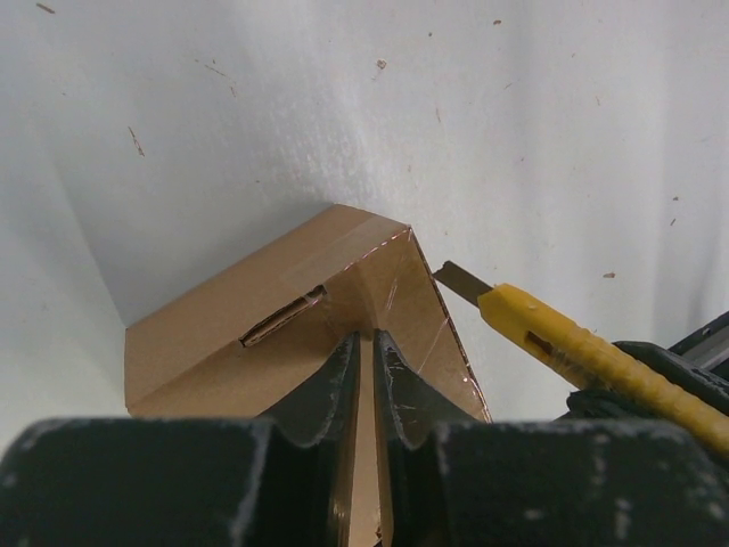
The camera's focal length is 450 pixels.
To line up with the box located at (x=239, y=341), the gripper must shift left.
